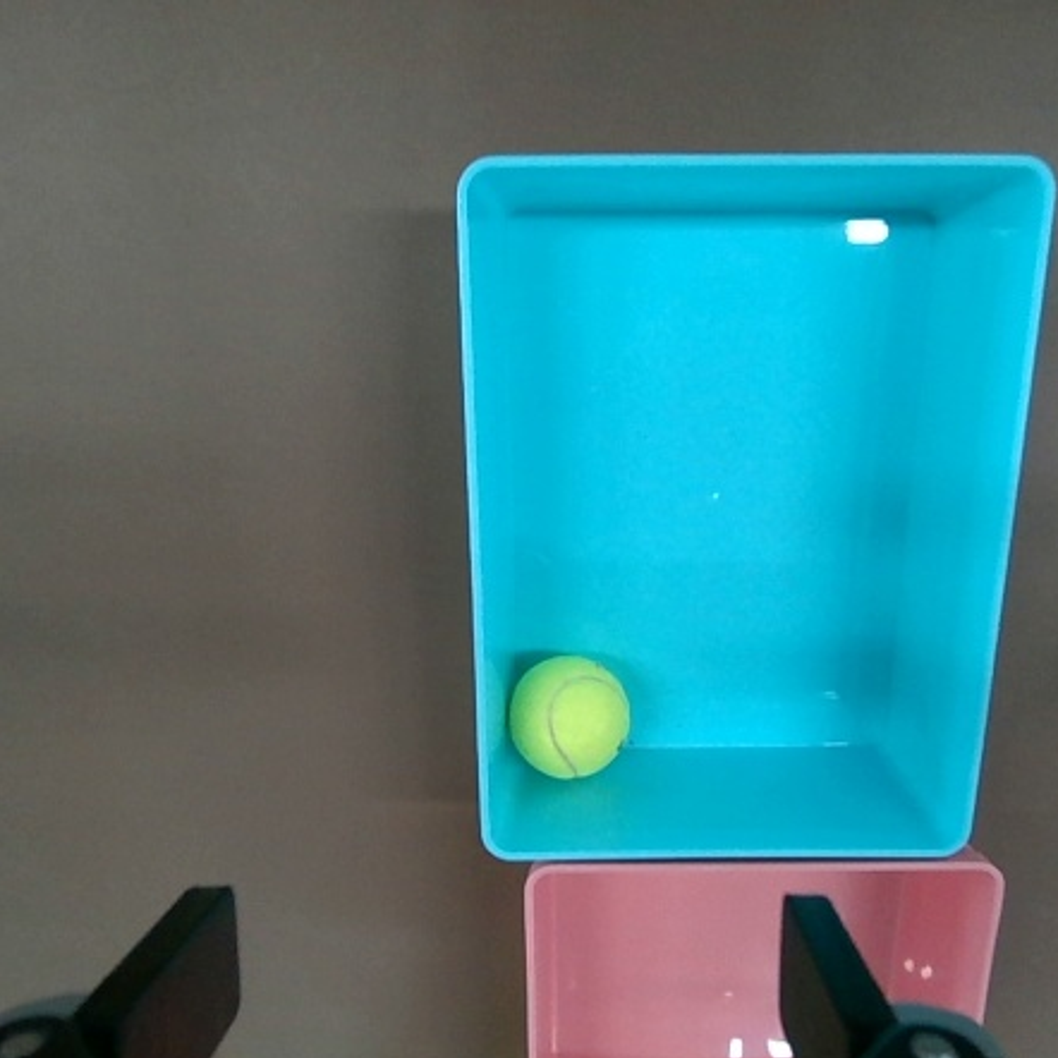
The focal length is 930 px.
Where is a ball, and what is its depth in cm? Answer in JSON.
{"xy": [568, 712], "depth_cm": 48.0}
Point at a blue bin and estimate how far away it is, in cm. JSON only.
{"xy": [750, 369], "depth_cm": 48.5}
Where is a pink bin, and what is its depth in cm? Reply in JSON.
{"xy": [659, 1052], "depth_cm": 61.2}
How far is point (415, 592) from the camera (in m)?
0.522
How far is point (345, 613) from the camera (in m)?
0.525
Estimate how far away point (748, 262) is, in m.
0.469
